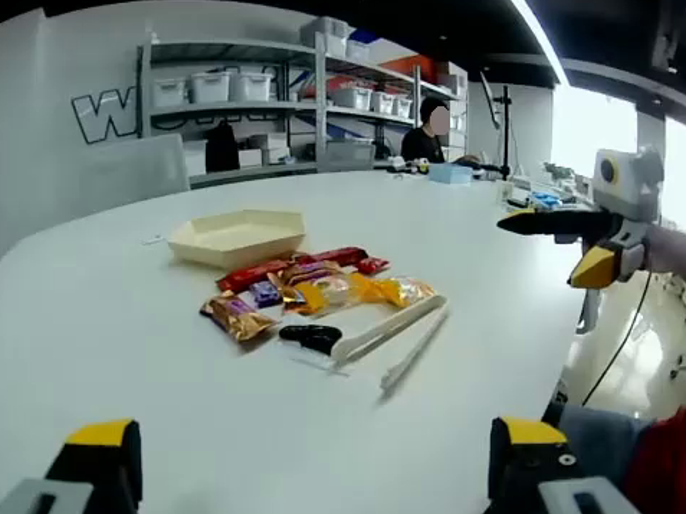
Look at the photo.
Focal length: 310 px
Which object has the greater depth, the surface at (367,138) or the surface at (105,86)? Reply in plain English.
That would be the surface at (367,138).
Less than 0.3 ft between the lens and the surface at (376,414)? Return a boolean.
false
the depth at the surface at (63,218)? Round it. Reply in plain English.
Around 5 ft.
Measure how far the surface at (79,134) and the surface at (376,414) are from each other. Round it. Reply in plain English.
Roughly 9 ft.
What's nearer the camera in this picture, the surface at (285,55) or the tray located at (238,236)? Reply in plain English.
I'd say the tray located at (238,236).
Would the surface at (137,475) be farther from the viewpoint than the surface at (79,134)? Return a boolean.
false
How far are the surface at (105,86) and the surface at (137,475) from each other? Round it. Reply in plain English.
The distance is about 9 ft.
